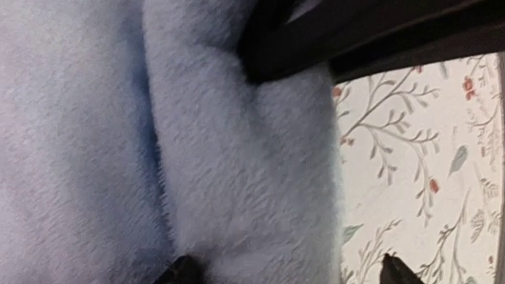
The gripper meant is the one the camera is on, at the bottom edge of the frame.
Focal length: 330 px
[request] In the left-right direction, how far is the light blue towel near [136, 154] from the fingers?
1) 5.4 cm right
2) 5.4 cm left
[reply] 2
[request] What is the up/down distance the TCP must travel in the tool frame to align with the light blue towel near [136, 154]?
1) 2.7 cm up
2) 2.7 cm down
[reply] 1
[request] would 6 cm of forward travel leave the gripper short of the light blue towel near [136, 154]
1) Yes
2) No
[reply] 2
